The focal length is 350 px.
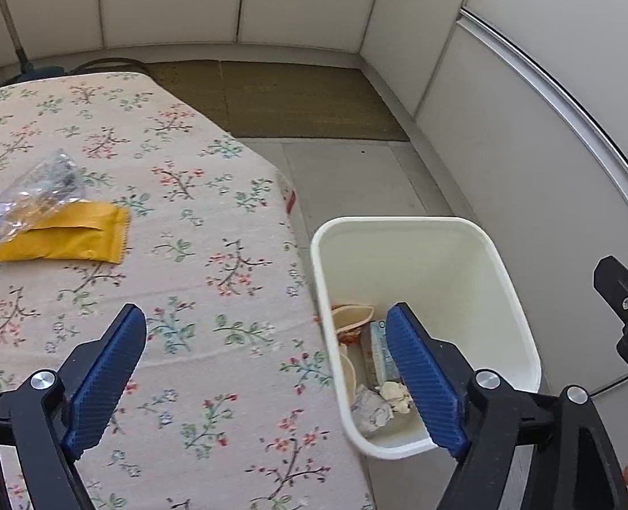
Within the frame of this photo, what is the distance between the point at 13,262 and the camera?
22.5cm

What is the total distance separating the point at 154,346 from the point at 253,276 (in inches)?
3.89

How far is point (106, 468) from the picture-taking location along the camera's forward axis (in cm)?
17.4

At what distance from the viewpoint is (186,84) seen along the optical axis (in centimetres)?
84.3

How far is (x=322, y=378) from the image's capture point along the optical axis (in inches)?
9.97

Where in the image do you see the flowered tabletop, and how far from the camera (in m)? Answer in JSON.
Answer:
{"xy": [41, 357], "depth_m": 0.197}

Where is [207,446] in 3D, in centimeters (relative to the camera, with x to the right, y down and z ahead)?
(-6.7, 13.3, 20.5)

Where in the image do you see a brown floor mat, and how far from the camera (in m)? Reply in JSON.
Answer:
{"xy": [296, 97], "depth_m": 0.908}

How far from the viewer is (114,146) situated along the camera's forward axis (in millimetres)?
325

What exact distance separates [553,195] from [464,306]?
0.871 ft

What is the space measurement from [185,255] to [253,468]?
0.178 metres

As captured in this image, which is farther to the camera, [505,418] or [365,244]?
[365,244]

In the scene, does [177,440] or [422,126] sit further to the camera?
[422,126]

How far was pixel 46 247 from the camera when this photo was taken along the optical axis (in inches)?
9.24

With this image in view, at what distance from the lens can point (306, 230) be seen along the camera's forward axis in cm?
66.6

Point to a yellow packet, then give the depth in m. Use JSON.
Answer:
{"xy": [68, 236], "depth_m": 0.244}

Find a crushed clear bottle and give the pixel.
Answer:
[7,211]

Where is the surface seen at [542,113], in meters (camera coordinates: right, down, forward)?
(0.394, -0.219, 0.459)

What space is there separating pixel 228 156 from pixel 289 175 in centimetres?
38.1

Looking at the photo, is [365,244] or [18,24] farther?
[18,24]

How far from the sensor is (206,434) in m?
0.209
